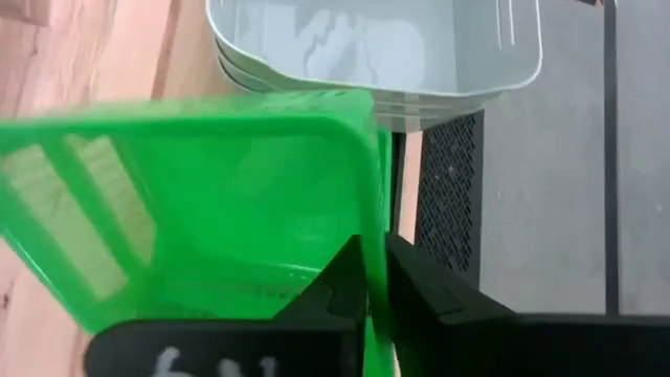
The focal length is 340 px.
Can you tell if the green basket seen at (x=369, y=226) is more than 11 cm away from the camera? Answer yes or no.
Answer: No.
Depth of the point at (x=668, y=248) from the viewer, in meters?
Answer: 1.641 m.
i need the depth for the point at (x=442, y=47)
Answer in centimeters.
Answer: 28.3 cm.
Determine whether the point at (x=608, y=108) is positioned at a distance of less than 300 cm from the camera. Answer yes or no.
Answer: Yes.
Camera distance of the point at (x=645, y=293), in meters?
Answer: 1.576 m.
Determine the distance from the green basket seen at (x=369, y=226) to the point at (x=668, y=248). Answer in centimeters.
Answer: 226.9 cm.
